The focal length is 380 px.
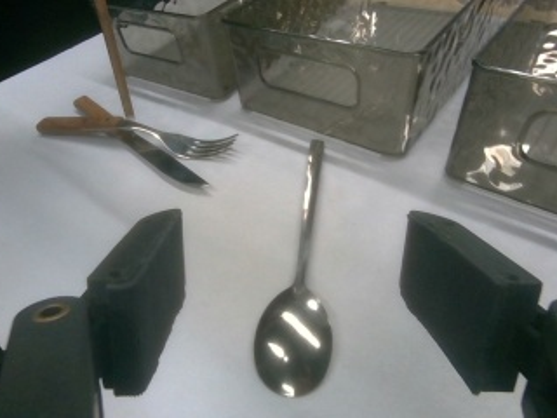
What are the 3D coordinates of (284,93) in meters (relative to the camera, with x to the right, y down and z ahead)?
(0.004, -0.088, 0.288)

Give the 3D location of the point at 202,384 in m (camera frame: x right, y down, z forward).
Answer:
(-0.035, 0.082, 0.175)

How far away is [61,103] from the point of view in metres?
0.377

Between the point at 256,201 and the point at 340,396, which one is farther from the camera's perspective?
the point at 256,201

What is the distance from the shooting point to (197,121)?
12.94 inches

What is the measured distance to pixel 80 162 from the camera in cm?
30.4

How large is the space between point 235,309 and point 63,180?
188 millimetres

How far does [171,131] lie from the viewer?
1.055ft

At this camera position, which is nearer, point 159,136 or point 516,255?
point 516,255

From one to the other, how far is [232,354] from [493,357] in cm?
13.6

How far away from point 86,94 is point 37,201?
0.514ft

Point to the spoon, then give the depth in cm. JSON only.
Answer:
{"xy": [300, 288], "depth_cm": 20.3}

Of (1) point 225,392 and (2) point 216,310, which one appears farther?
(2) point 216,310

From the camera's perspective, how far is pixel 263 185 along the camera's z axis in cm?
26.4

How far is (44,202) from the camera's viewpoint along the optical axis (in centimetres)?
27.3

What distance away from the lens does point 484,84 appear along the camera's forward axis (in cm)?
19.8

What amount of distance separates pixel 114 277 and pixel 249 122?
0.865 ft

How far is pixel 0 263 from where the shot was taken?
23.7 cm
